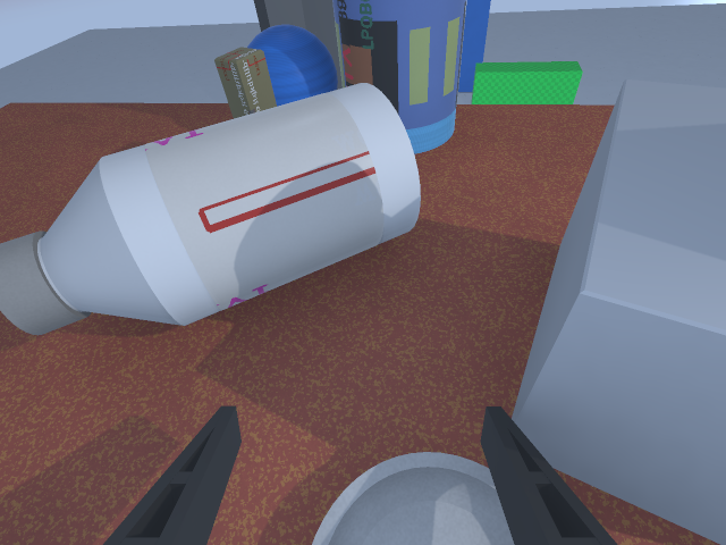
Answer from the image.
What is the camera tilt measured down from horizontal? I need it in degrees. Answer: 46 degrees
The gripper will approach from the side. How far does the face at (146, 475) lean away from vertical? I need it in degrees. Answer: 90 degrees
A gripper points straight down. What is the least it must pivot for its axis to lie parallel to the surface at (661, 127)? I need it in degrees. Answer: 90 degrees
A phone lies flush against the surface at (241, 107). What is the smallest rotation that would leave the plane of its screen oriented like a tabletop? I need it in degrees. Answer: 90 degrees
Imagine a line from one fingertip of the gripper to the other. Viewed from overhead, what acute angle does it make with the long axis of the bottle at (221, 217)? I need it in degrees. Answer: 28 degrees
